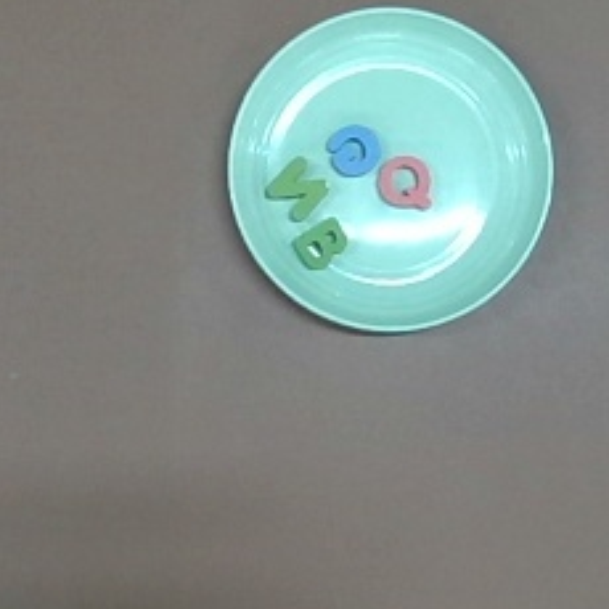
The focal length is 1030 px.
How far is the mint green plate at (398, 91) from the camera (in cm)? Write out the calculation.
Physical size ≈ 19.8 cm
Edges: (275, 55), (505, 285)
Size in pixels = sqrt((505 - 275)^2 + (285 - 55)^2) = 325 px
Depth = focal length * physical size / size in pixels = 1030 * 19.8 / 325 = 62.8 cm
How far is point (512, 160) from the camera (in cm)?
63.1
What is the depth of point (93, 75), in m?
0.643
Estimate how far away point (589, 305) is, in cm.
64.5
